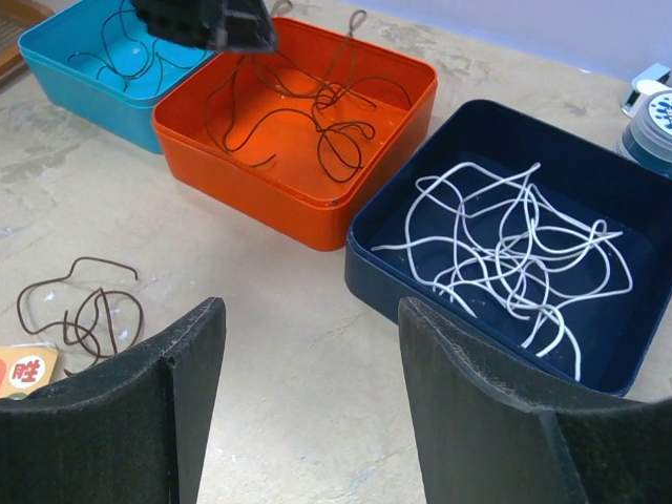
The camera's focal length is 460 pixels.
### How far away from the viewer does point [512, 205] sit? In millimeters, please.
About 366 mm from the camera.

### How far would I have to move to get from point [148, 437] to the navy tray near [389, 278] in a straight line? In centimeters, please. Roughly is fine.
I get 22 cm.

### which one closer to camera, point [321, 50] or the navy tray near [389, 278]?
It's the navy tray near [389, 278].

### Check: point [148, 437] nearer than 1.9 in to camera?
No

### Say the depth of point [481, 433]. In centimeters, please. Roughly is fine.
Somewhere near 8 cm.

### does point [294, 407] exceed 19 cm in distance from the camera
Yes

